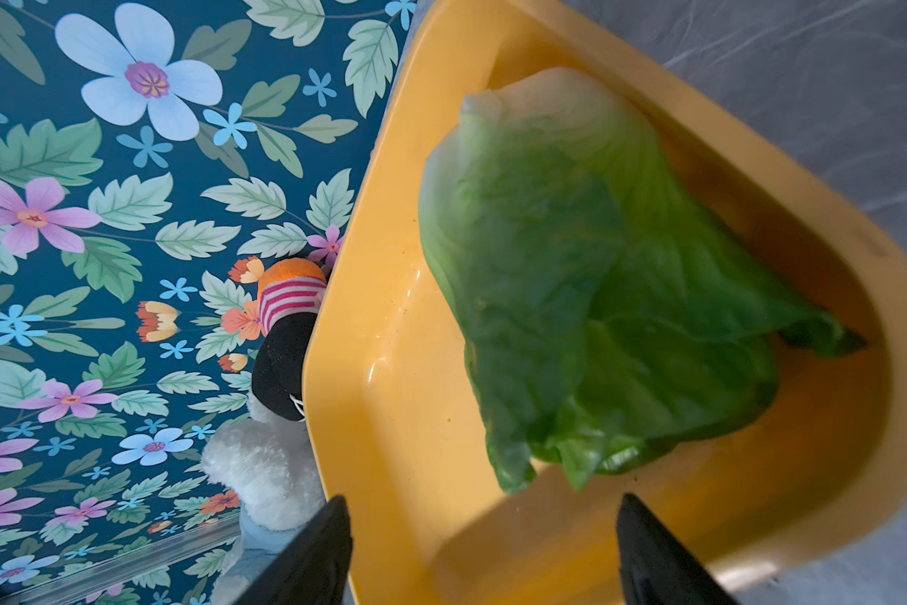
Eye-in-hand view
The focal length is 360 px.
> tell me up or down in the wrist image to point at the yellow rectangular plastic tray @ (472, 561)
Reply in plain English.
Move down in the image.
> Tell me the along-axis distance from the gripper's tips to the yellow rectangular plastic tray. Reply in plain English.
The yellow rectangular plastic tray is 0.104 m ahead.
> sideways offset the yellow rectangular plastic tray vs gripper
Reply in plain English.
Best guess: 0.002 m to the left.
